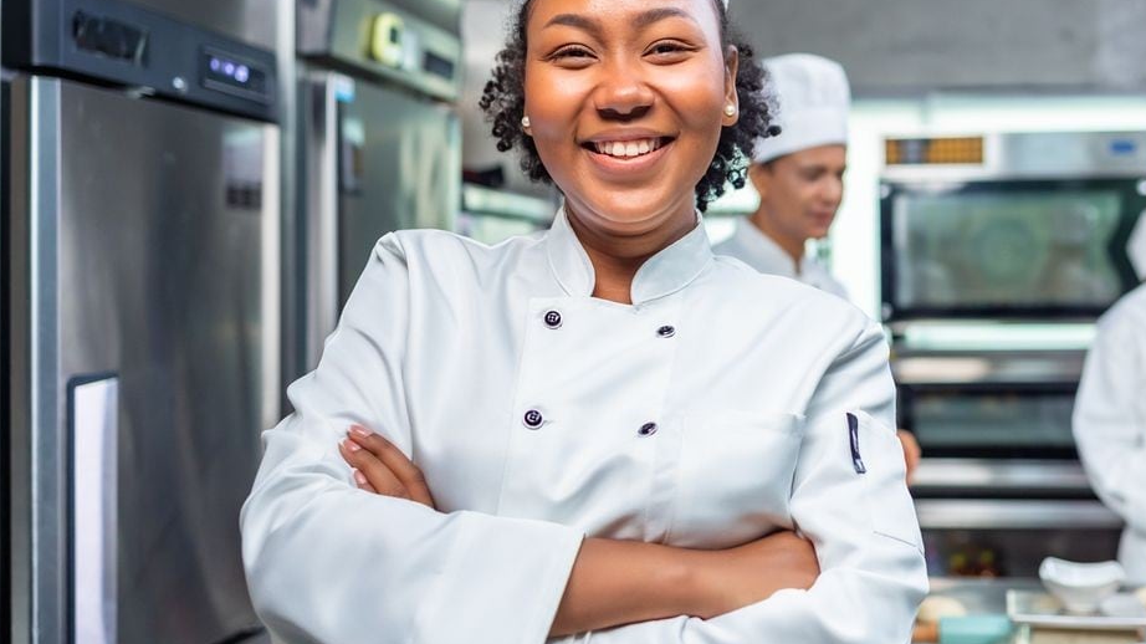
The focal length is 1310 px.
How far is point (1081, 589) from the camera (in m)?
2.04
